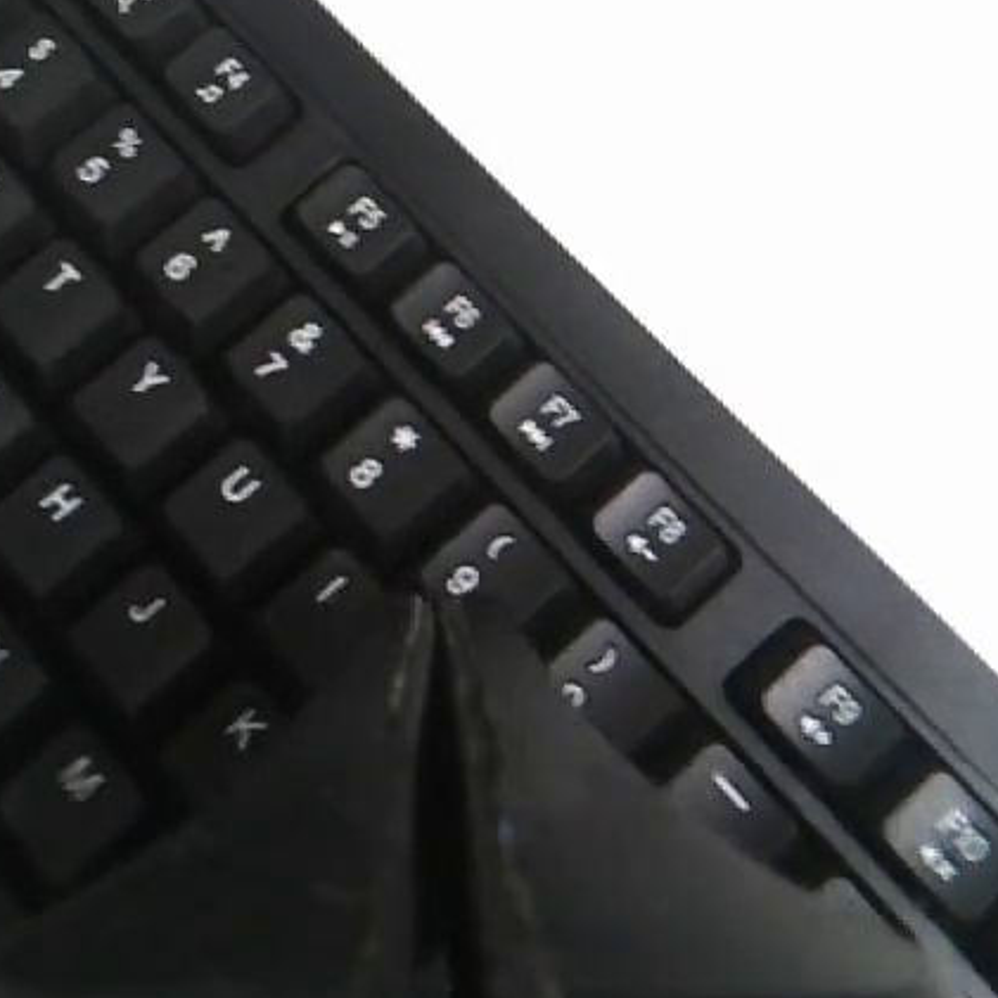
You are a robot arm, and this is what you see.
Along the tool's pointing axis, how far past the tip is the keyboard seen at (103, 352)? The approach depth from the fingertips to the keyboard seen at (103, 352) is about 0.051 m.
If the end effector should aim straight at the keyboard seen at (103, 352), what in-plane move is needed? The end effector points straight at the keyboard seen at (103, 352) after shifting 0.044 m to the left and 0.026 m up.
